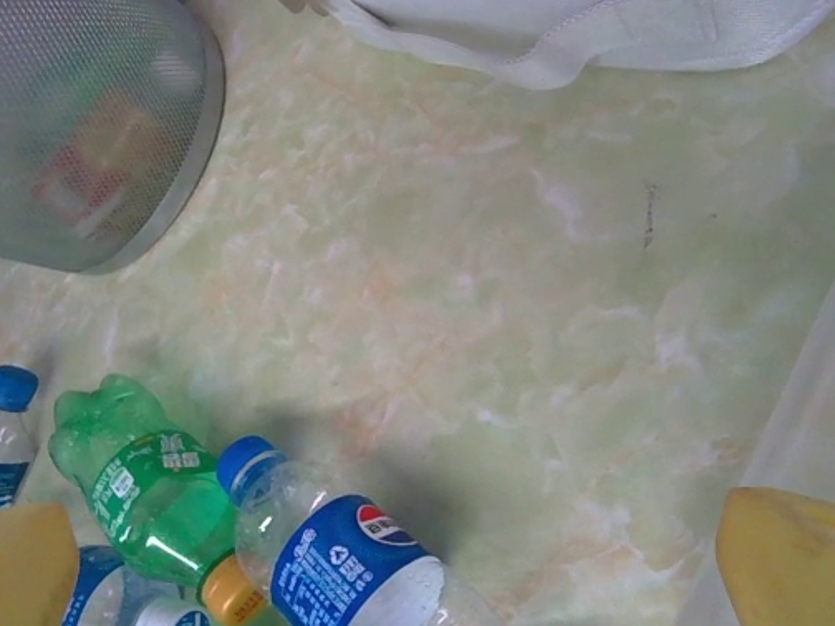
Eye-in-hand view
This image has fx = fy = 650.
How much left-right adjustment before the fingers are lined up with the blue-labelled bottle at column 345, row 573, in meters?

Roughly 0.015 meters left.

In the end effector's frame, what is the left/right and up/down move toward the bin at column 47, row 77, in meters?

Go 0.173 meters left and 0.028 meters up.

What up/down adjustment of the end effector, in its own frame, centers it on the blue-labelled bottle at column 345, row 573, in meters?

The gripper should go 0.125 meters down.

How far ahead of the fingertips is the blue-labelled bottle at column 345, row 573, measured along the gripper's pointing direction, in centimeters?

9.8 centimeters more.

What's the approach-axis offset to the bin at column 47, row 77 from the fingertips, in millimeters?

Looks like 270 millimeters.

